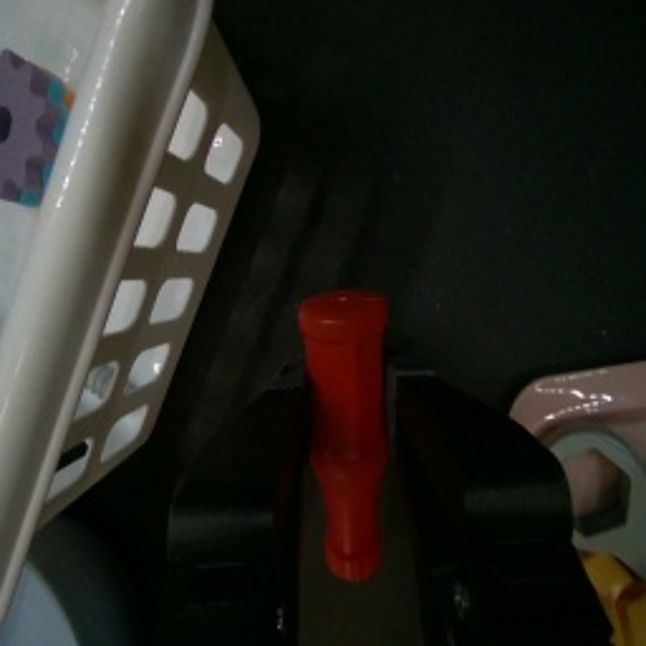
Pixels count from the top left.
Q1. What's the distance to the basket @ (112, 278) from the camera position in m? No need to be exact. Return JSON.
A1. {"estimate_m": 0.10}

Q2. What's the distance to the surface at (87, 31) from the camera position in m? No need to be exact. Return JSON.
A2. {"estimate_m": 0.21}

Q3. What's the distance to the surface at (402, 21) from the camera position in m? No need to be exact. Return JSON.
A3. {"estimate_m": 0.17}

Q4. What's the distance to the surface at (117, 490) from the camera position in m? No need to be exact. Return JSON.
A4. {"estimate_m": 0.21}

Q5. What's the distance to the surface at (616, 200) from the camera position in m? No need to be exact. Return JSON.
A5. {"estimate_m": 0.15}

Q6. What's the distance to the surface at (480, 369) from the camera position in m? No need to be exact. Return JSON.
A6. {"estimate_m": 0.16}

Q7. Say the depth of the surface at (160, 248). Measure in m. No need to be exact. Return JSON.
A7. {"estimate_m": 0.14}

